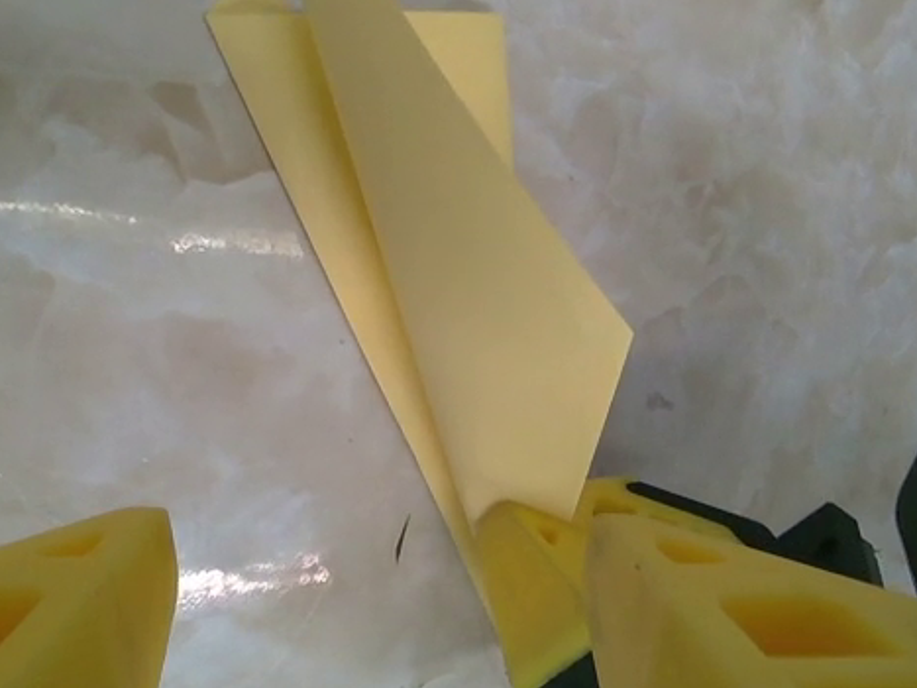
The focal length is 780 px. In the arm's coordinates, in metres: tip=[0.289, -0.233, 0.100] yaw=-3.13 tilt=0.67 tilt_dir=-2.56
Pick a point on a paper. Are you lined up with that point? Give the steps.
Paper: pixel (374, 152)
Spot straight below the gripper: (155, 386)
Offset right in the picture ≈ 0.040 m
Offset up in the picture ≈ 0.051 m
Picture right, in the arm's axes = (cos(yaw), sin(yaw)) = (cos(-3.13), sin(-3.13)) = (-1.000, -0.012)
Picture up, in the arm's axes = (-sin(yaw), cos(yaw)) = (0.012, -1.000)
Move = offset right * picture right + offset up * picture up = 0.040 * (-1.000, -0.012) + 0.051 * (0.012, -1.000) = (-0.039, -0.051) m
Target = tip + move = (0.289, -0.233) + (-0.039, -0.051) = (0.250, -0.284) m
Length of the move = sqrt((-0.039)^2 + (-0.051)^2) = 0.064 m
Lined up (within 0.02 m)? 0.064 >= 0.02, so no
